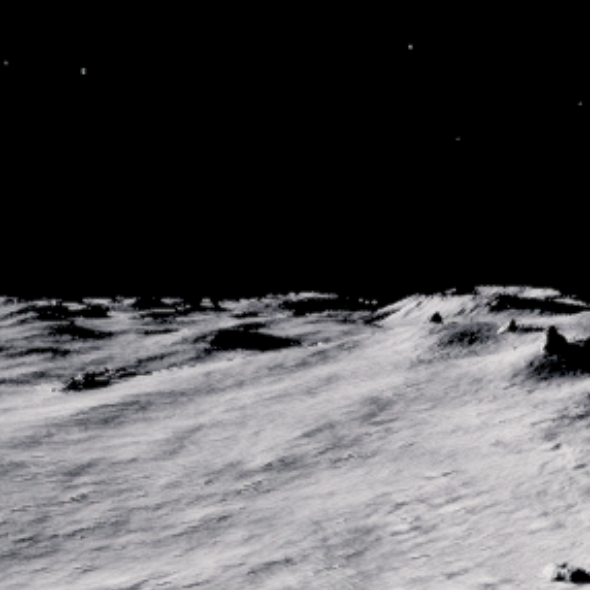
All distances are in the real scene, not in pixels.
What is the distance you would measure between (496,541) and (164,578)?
48.6 ft

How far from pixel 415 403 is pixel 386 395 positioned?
278 inches

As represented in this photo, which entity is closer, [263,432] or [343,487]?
[343,487]

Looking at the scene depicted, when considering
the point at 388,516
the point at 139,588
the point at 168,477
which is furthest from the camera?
the point at 168,477

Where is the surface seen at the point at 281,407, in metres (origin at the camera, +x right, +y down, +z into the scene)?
(-1.63, 13.16, 72.31)

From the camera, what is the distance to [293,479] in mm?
43025

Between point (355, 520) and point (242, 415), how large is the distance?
37.1 m

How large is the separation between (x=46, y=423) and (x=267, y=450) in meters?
31.8

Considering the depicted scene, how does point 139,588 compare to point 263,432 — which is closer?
point 139,588

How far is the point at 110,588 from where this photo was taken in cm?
2669

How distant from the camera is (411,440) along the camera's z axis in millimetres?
50014

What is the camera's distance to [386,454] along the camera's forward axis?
4664 centimetres

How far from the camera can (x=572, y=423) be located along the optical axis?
50.0m

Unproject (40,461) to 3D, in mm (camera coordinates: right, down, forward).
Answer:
(-21121, 14134, 52216)

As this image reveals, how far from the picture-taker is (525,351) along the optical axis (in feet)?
262

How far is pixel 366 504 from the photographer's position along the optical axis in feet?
121

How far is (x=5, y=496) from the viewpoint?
41271 millimetres

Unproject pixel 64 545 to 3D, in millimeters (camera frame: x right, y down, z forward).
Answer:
(-11853, 13116, 32059)

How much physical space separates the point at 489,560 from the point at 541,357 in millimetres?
52736

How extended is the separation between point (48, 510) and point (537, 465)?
98.0 ft

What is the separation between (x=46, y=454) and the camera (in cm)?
5464

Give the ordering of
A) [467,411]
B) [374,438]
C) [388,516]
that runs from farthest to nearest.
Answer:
[467,411] → [374,438] → [388,516]

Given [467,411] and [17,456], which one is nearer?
[17,456]
